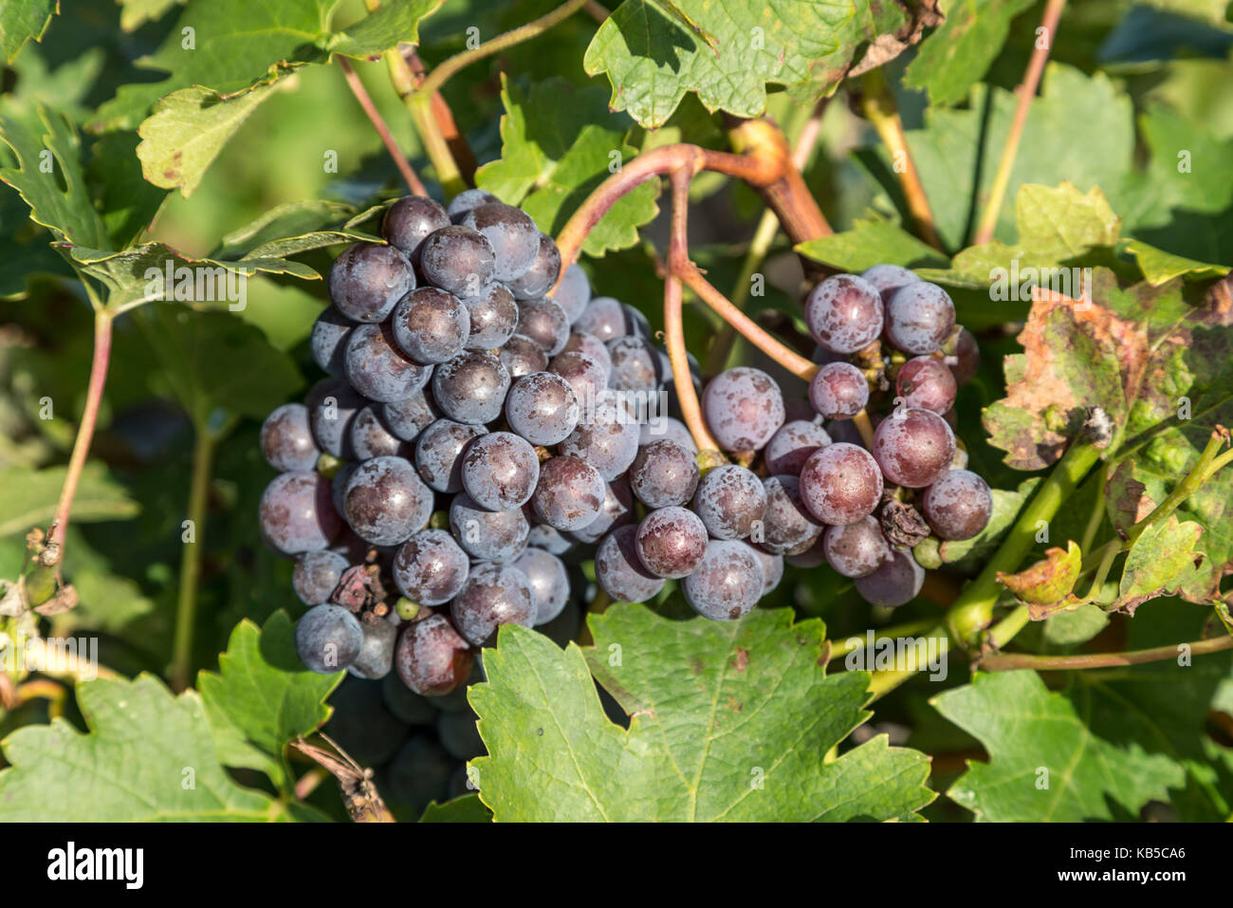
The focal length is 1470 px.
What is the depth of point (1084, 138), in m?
0.320
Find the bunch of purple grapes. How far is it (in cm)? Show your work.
Location: (452, 442)
Edges: (371, 675), (530, 220)
Size in pixels = √((530 - 371)² + (675 - 220)²) = 482 px
Actual size ≈ 8.1 cm
Distance from the camera = focal length × actual size / size in pixels = 1470 × 8.1 / 482 = 24.7 cm
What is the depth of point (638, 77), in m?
0.254
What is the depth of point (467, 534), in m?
0.244
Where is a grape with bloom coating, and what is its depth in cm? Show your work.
Location: (386, 501)
Edges: (350, 477), (424, 525)
Size in pixels = √((424 - 350)² + (525 - 477)²) = 88 px
Actual size ≈ 1.5 cm
Distance from the camera = focal length × actual size / size in pixels = 1470 × 1.5 / 88 = 25.1 cm
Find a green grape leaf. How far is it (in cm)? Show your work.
Location: (685, 727)
Edges: (477, 712), (925, 760)
Size in pixels = √((925 - 477)² + (760 - 712)²) = 451 px
Actual size ≈ 7.9 cm
Distance from the camera = focal length × actual size / size in pixels = 1470 × 7.9 / 451 = 25.7 cm
